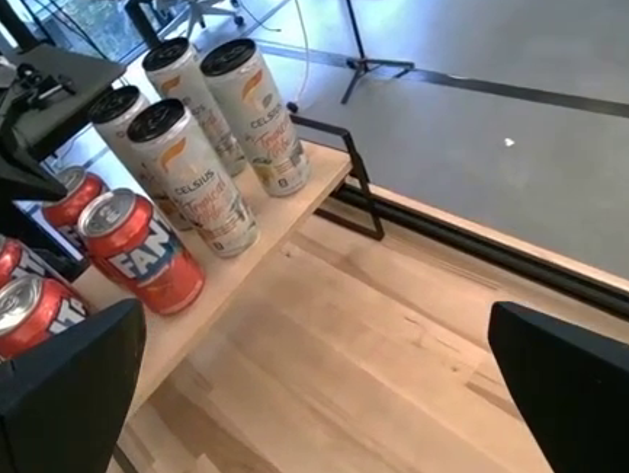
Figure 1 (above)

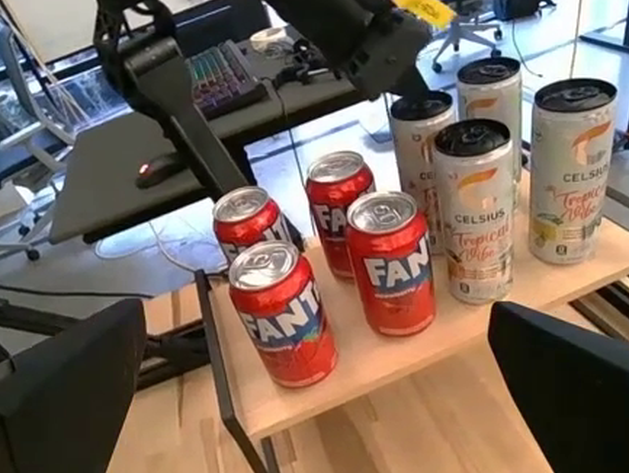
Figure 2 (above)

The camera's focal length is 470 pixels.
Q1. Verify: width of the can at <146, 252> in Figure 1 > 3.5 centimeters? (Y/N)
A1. Y

